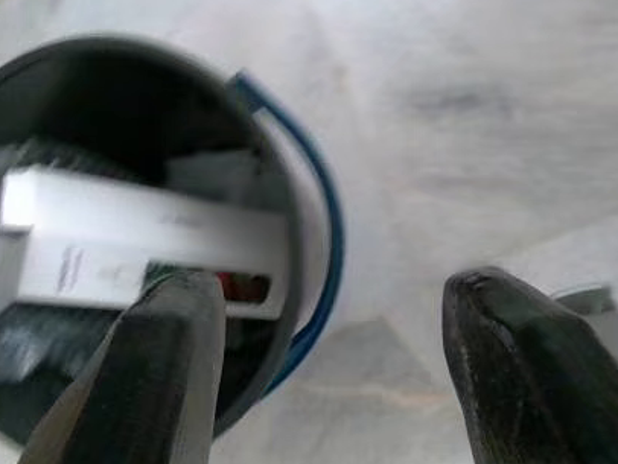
[request] The surface at x=527, y=332 closer than 100 mm to the lens? Write 1 for yes and 0 for no.
[reply] 1
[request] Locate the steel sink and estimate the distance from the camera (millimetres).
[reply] The camera can't see the steel sink from here.
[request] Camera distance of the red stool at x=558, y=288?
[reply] I can't tell, because I don't see any red stool.
[request] Give the pixel coordinates of the white box.
[reply] x=139, y=256
